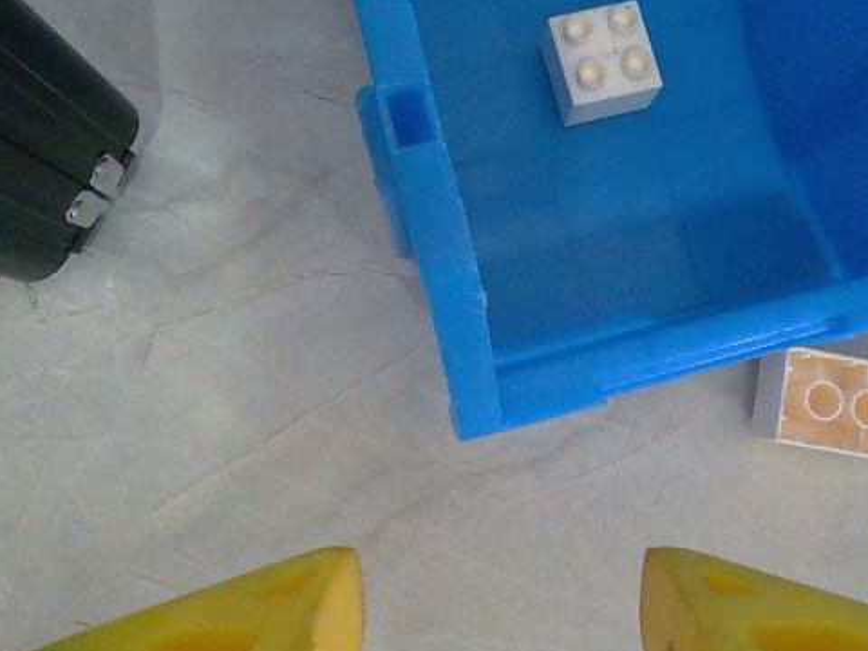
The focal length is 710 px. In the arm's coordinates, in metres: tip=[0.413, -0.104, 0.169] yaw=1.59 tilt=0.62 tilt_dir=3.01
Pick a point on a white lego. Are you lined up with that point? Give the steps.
White lego: at (606, 60)
Where the gripper would land, going straight down: (452, 494)
Error right in the image ≈ 0.050 m
Error up in the image ≈ 0.141 m
Image right, in the arm's axes = (cos(yaw), sin(yaw)) = (cos(1.59), sin(1.59)) = (-0.019, 1.000)
Image up, in the arm's axes = (-sin(yaw), cos(yaw)) = (-1.000, -0.019)
Move = error right * image right + error up * image up = 0.050 * (-0.019, 1.000) + 0.141 * (-1.000, -0.019) = (-0.142, 0.047) m
New position = tip + move = (0.413, -0.104) + (-0.142, 0.047) = (0.271, -0.057) m
Distance to move = sqrt((-0.142)^2 + 0.047^2) = 0.150 m
Lined up (within 0.02 m)? 0.150 >= 0.02, so no
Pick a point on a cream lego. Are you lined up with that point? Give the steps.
Cream lego: at (863, 407)
Where the gripper would land, going straight down: (452, 494)
Error right in the image ≈ 0.135 m
Error up in the image ≈ 0.026 m
Image right, in the arm's axes = (cos(yaw), sin(yaw)) = (cos(1.59), sin(1.59)) = (-0.019, 1.000)
Image up, in the arm's axes = (-sin(yaw), cos(yaw)) = (-1.000, -0.019)
Move = error right * image right + error up * image up = 0.135 * (-0.019, 1.000) + 0.026 * (-1.000, -0.019) = (-0.029, 0.135) m
New position = tip + move = (0.413, -0.104) + (-0.029, 0.135) = (0.384, 0.031) m
Distance to move = sqrt((-0.029)^2 + 0.135^2) = 0.138 m
Lined up (within 0.02 m)? 0.138 >= 0.02, so no
